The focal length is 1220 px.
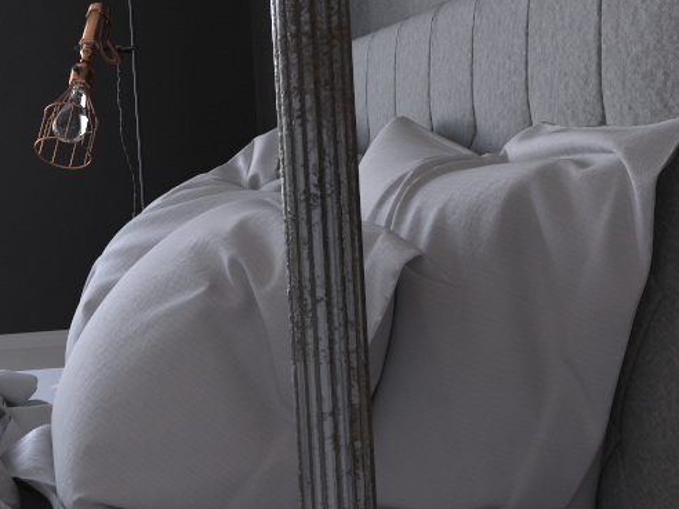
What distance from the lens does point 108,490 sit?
139 cm

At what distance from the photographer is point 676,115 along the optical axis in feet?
4.22

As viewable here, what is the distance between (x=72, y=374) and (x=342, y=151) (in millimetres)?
1150

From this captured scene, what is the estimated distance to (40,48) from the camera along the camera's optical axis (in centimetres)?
505

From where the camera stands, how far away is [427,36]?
2120 mm

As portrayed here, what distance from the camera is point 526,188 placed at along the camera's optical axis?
139 centimetres

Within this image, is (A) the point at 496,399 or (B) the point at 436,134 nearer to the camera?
(A) the point at 496,399

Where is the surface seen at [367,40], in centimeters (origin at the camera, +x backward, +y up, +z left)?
(-259, 45, -6)

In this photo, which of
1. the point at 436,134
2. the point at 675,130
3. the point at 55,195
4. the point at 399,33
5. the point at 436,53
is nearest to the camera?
the point at 675,130

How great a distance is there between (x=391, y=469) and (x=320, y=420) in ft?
3.06

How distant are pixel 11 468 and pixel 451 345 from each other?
678 millimetres

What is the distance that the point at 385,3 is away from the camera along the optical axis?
300cm

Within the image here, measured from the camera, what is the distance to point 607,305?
1.33m

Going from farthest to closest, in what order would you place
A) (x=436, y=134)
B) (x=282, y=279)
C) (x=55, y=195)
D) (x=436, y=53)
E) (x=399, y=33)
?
(x=55, y=195) → (x=399, y=33) → (x=436, y=53) → (x=436, y=134) → (x=282, y=279)

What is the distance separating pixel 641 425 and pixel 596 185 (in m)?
0.28

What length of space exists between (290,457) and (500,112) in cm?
62

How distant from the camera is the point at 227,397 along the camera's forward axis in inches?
55.5

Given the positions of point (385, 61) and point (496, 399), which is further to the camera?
point (385, 61)

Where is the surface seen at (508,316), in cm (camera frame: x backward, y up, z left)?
(-140, -7, -19)

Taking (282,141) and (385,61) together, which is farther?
(385,61)

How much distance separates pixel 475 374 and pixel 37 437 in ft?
2.44

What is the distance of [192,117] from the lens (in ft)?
17.1

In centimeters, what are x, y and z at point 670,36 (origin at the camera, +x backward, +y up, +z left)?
(-128, 22, -34)
